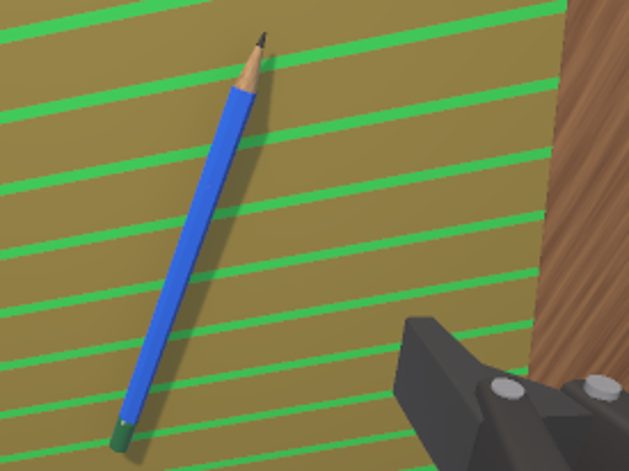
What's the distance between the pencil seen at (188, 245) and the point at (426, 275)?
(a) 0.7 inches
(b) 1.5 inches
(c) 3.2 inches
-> c
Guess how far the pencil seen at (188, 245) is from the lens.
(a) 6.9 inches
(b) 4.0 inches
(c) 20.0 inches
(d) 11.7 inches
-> a
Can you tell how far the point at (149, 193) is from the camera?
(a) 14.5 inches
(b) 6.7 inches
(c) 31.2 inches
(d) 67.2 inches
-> b
